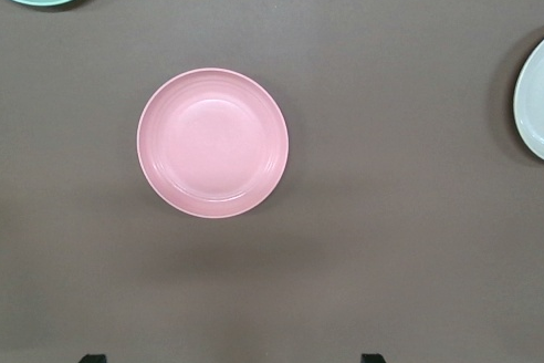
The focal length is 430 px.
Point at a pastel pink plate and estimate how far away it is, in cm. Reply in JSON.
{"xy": [212, 135], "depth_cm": 58.3}
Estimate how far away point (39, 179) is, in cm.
58.9
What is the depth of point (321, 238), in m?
0.631
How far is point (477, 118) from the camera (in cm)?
59.3
